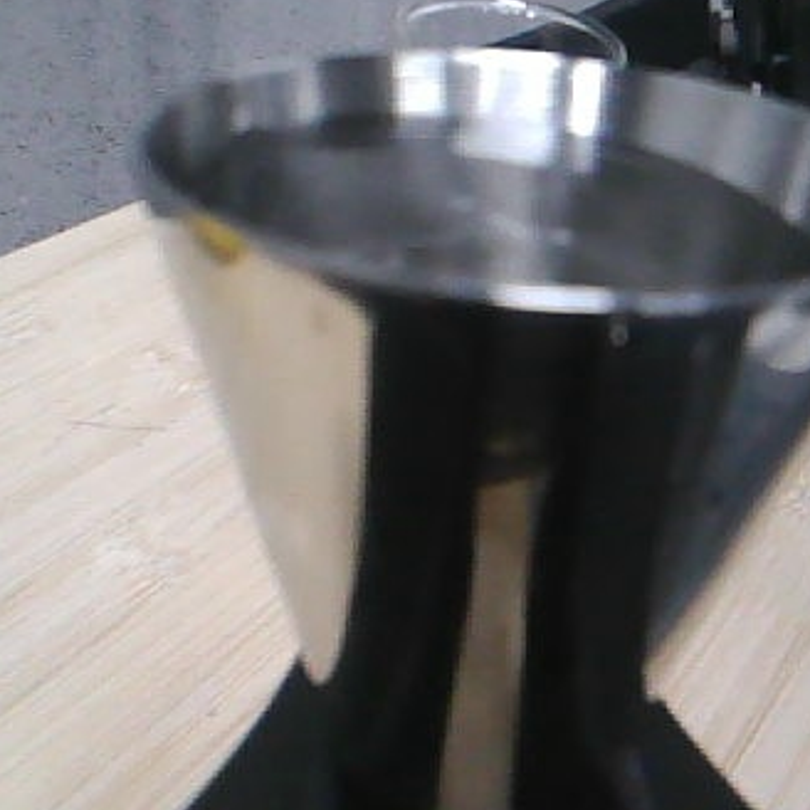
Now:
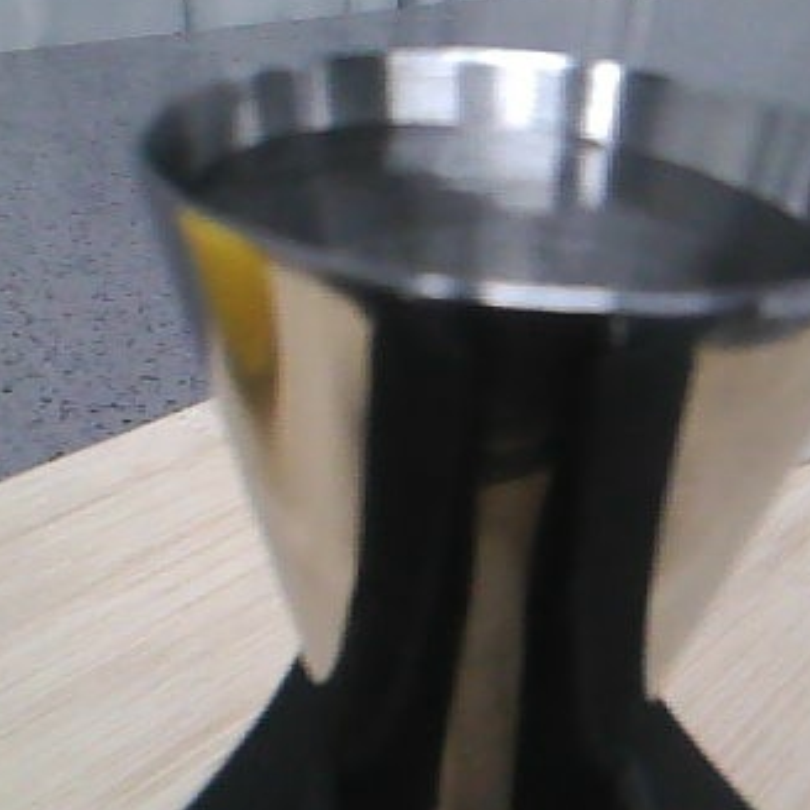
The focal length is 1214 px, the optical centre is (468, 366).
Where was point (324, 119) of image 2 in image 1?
moved
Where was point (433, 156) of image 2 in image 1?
moved
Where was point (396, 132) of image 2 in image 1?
moved
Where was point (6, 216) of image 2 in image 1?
out of view
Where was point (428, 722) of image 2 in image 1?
on the gripper
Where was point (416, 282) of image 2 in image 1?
moved
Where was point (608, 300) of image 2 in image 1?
moved
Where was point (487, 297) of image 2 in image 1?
moved
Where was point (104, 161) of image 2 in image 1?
out of view
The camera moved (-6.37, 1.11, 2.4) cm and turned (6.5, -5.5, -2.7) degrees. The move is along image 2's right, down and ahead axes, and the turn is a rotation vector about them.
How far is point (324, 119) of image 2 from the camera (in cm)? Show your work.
In image 1: it moved, so can't triangulate
Depth ≈ 10.6 cm
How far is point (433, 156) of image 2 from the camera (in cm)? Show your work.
In image 1: it moved, so can't triangulate
Depth ≈ 10.4 cm
